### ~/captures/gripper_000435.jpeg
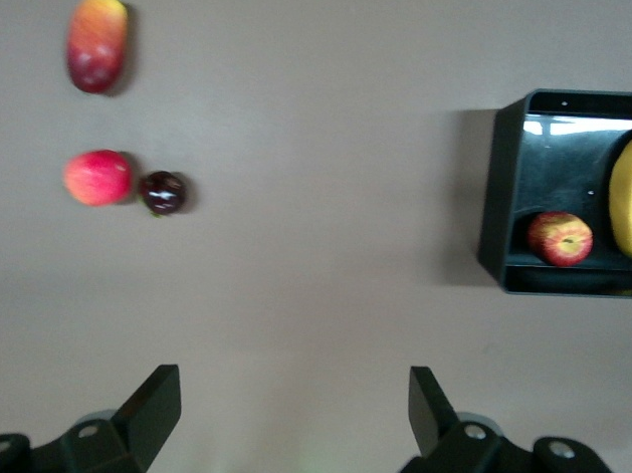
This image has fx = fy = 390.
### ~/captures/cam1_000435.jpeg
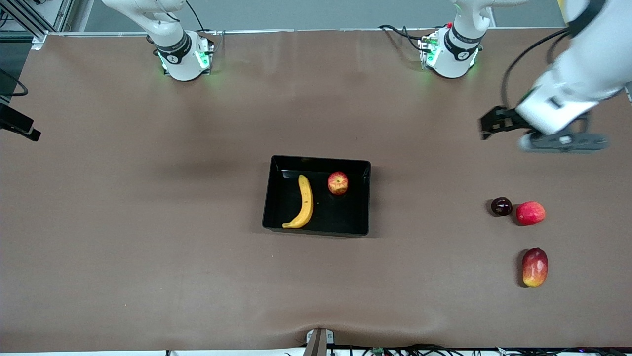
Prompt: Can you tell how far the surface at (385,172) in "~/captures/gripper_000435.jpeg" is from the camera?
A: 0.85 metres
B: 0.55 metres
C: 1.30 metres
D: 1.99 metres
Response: B

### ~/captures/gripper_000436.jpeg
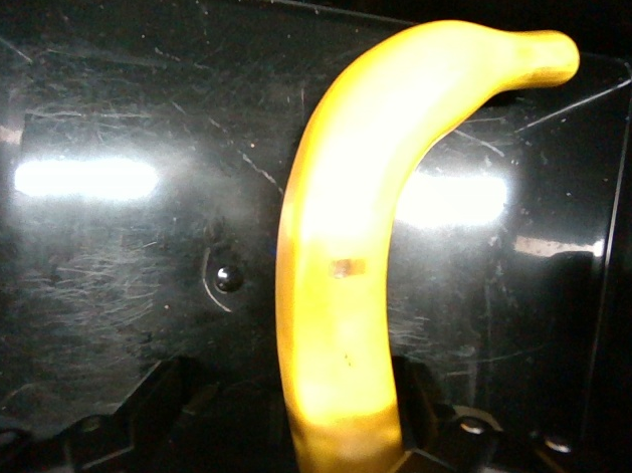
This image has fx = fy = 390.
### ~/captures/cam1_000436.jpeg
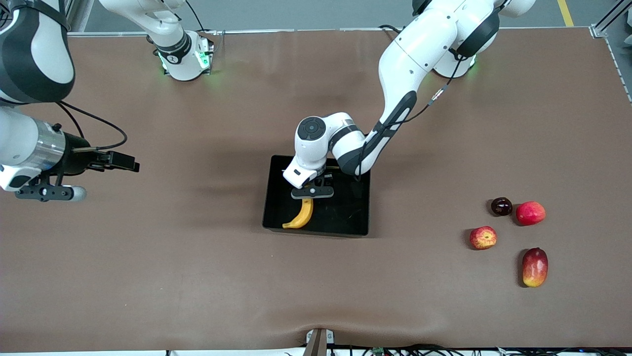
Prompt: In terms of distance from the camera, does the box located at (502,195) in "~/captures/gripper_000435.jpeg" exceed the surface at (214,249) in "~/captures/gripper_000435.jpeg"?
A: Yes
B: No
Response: B

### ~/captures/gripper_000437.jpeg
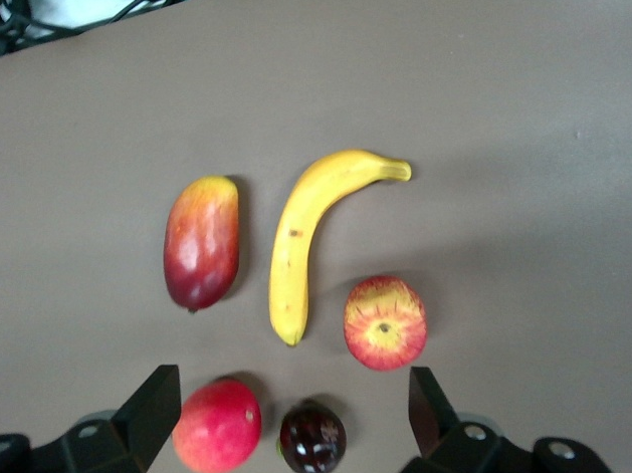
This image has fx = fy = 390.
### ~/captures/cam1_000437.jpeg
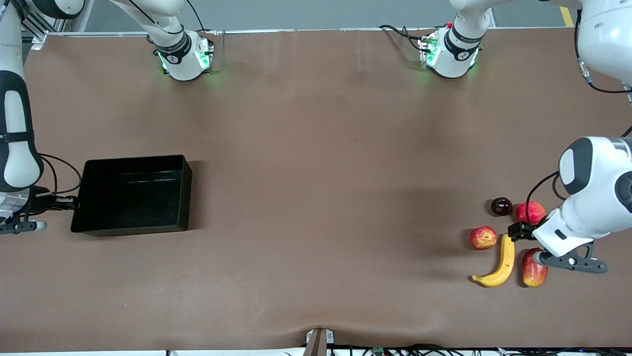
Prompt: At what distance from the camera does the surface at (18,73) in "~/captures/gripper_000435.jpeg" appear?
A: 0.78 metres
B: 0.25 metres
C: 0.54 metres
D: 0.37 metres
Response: C

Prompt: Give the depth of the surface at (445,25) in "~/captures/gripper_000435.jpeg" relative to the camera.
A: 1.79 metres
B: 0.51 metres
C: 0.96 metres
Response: B

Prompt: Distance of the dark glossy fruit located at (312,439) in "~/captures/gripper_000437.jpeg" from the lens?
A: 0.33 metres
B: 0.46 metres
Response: A

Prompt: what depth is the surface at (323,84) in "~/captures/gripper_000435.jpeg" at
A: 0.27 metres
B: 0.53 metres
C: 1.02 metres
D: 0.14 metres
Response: B

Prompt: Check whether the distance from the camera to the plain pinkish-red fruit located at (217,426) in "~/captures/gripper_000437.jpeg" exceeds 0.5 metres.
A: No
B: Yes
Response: A

